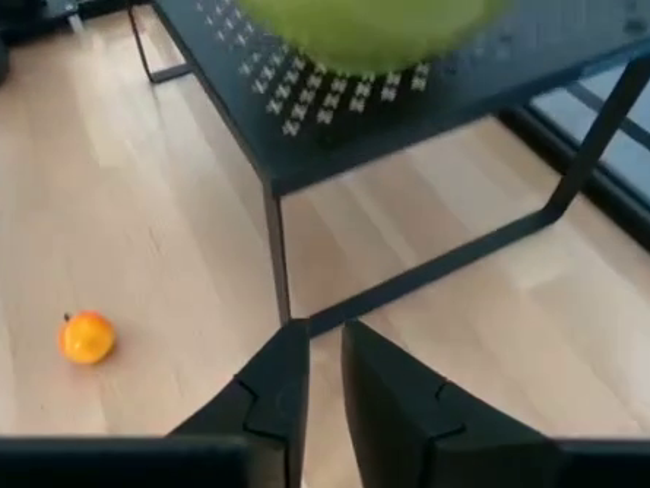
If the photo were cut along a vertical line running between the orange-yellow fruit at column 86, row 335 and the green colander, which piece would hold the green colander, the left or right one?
Right.
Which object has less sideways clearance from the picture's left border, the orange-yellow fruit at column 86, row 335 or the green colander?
The orange-yellow fruit.
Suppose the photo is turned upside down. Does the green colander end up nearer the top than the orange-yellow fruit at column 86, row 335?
No.
